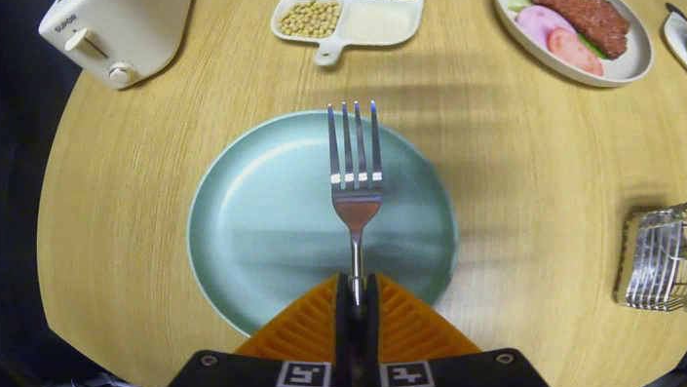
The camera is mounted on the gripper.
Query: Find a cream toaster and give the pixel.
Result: x=123, y=14
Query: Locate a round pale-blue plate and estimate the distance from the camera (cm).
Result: x=259, y=224, 26.2 cm
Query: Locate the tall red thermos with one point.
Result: This photo doesn't show any tall red thermos.
